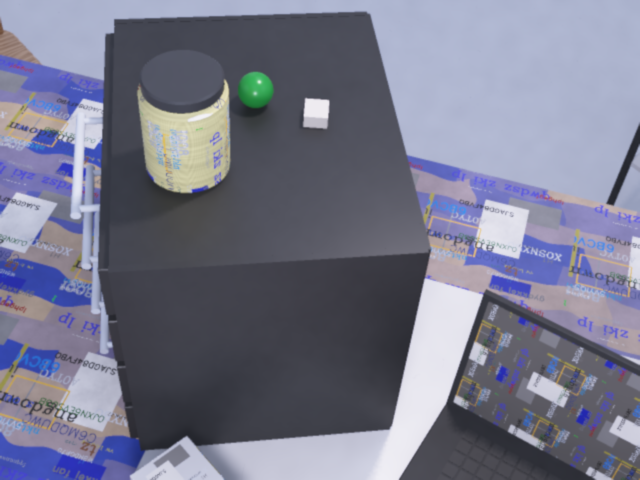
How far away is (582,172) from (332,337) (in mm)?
1811

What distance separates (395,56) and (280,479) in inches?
79.49

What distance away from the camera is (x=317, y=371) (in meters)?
1.10

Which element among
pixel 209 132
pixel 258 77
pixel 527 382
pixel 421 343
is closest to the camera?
pixel 209 132

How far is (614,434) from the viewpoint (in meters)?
1.11

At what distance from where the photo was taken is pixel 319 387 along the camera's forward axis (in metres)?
1.12

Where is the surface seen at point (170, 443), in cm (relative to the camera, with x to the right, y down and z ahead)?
(-18.5, 25.2, 118.2)

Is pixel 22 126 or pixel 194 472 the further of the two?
pixel 22 126

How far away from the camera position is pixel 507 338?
111.9 cm

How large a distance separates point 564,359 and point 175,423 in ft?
1.52

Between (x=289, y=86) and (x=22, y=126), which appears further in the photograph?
(x=22, y=126)

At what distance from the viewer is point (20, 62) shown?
1655mm

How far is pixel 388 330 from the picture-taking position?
41.42 inches

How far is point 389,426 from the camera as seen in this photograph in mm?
1218

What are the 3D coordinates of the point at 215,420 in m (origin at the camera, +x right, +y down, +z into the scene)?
(-0.126, 0.218, 1.153)

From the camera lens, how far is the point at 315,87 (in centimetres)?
111.1

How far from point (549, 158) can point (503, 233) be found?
1.33 metres
